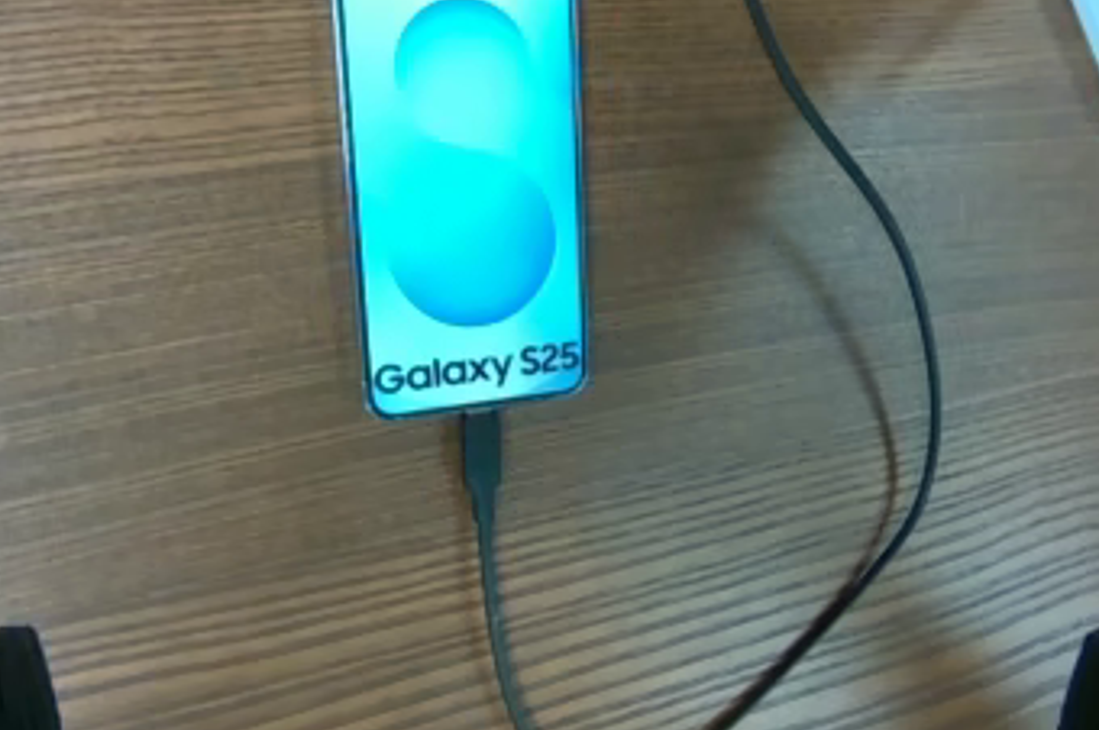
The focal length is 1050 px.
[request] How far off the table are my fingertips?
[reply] 0.222 metres
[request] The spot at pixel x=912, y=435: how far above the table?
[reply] 0.000 metres
